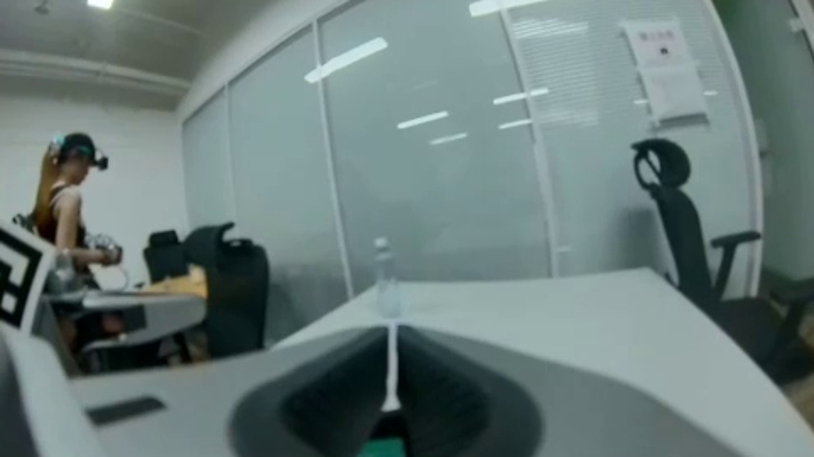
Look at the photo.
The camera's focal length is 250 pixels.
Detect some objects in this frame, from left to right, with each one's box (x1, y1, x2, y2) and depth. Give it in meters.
black office chair: [144, 231, 189, 283], 2.140 m
black office chair: [182, 223, 270, 358], 0.776 m
clear plastic bottle: [375, 238, 402, 320], 0.698 m

